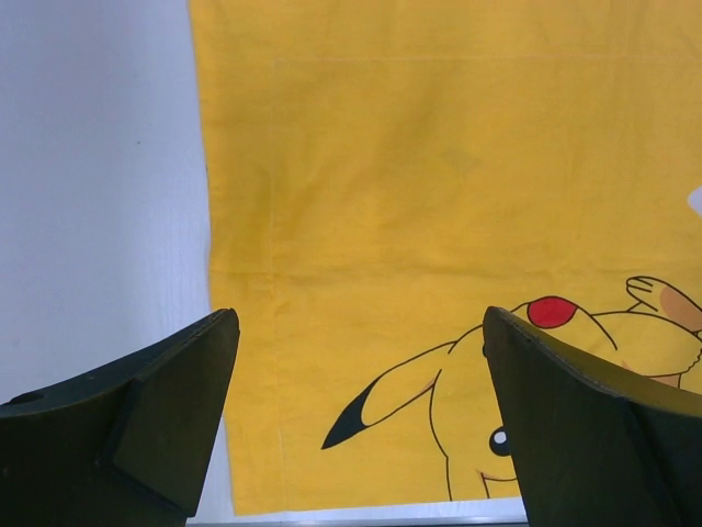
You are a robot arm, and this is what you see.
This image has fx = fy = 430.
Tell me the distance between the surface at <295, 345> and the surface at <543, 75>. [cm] 25.3 cm
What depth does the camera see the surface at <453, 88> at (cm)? 28.0 cm
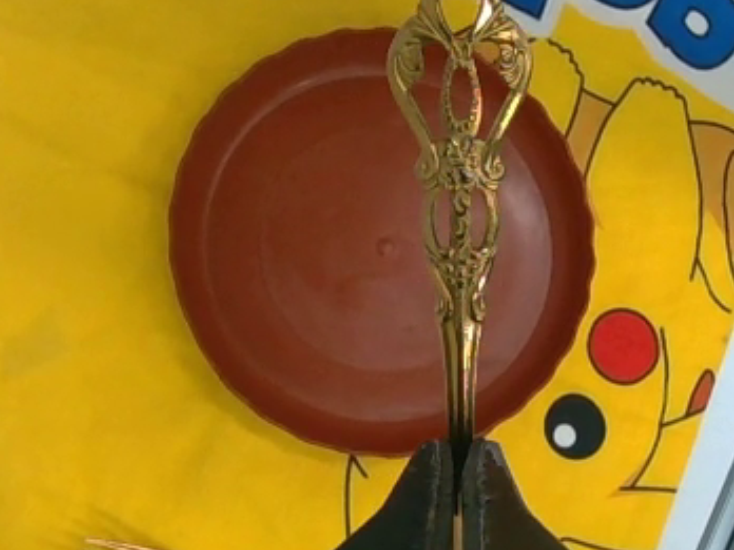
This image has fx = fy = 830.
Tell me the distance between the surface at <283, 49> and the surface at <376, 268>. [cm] 9.5 cm
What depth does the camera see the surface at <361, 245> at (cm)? 35.4 cm
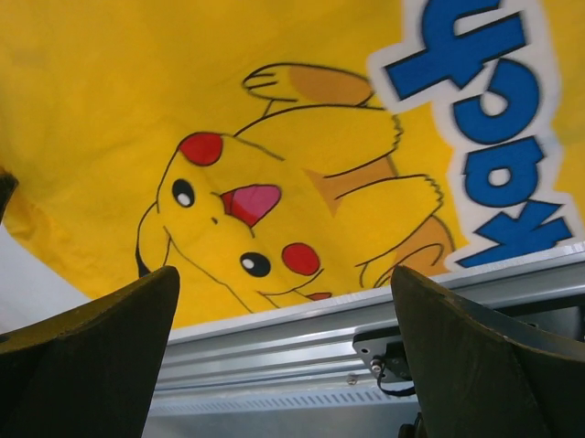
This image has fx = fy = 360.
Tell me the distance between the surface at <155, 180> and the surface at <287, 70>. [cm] 14.4 cm
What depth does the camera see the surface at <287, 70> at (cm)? 21.1 cm
